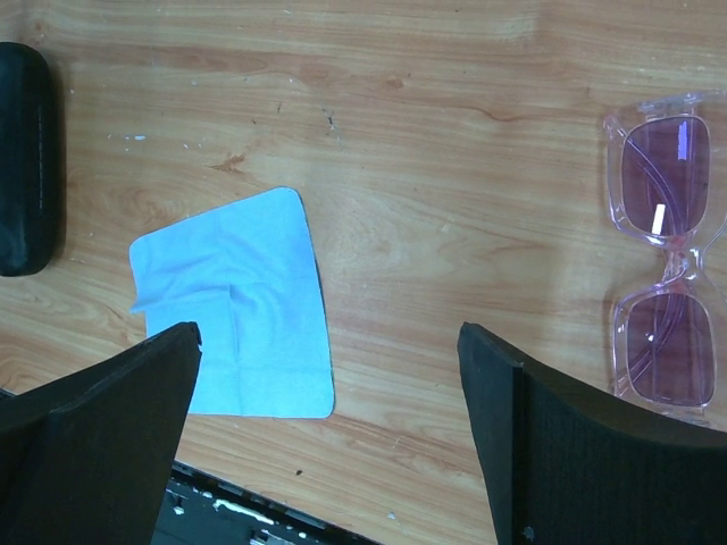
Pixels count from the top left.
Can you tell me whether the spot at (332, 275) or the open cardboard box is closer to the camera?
Open cardboard box not found

Find the sunglasses. Give the pixel, then the depth in mm.
(670, 261), 234 millimeters

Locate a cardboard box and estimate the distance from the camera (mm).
Not in this picture

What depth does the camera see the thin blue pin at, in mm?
Can't see any thin blue pin

